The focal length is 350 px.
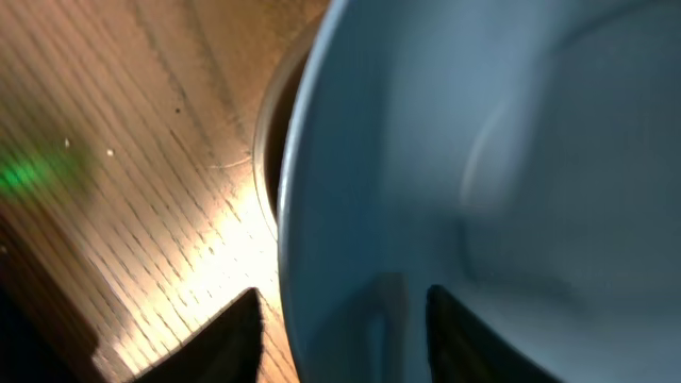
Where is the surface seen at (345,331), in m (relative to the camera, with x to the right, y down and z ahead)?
(0.002, 0.034, 0.083)

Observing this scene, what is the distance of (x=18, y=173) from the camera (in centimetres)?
13.5

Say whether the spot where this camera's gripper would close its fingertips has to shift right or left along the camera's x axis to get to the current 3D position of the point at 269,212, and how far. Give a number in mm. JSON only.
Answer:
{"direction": "left", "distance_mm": 24}

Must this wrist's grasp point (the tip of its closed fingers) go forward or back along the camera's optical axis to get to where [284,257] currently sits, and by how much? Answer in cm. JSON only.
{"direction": "back", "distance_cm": 2.5}

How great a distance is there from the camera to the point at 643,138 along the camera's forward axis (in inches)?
3.82

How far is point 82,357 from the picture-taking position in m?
0.150

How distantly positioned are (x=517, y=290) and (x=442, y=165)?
5.0 centimetres

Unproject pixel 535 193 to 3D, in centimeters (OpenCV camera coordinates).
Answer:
(5.9, 0.1, 10.2)

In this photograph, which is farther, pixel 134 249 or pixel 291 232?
pixel 134 249

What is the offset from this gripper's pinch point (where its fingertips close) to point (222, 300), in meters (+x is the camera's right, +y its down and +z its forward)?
(-0.044, 0.008, 0.039)

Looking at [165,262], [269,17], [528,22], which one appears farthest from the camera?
[165,262]

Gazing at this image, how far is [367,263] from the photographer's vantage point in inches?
3.40

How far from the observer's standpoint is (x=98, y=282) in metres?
0.141

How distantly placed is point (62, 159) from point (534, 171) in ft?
0.546

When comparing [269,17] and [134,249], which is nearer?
[269,17]

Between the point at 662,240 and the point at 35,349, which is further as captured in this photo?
the point at 35,349

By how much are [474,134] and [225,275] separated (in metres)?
0.100

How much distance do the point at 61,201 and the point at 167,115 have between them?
60 millimetres

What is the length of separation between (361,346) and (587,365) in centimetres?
8.1

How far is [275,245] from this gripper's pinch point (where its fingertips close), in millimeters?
41

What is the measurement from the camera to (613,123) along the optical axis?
0.316 ft

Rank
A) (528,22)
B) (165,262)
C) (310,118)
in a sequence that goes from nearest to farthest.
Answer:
1. (310,118)
2. (528,22)
3. (165,262)

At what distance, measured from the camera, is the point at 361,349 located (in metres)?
0.087

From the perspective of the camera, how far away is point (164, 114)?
0.121m

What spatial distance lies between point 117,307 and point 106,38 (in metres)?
0.105

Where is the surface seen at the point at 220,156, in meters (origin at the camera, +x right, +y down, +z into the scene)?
(-0.041, -0.012, 0.121)

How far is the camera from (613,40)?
3.62 inches
